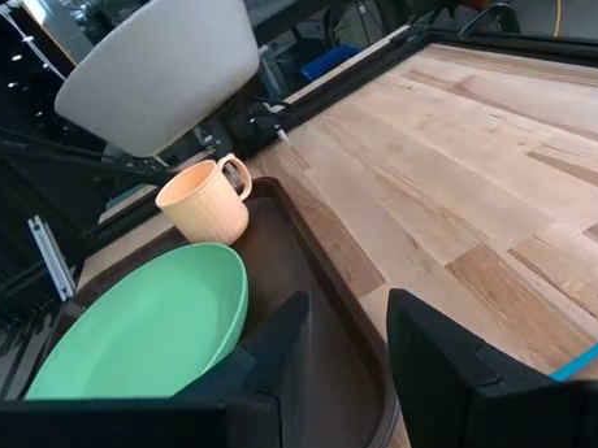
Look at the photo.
When adding a border on one side to centre the cup, which side gets the border, right or left?
a: right b: left
b
To centre the cup in view, should the wrist camera pan left or right?
a: right b: left
b
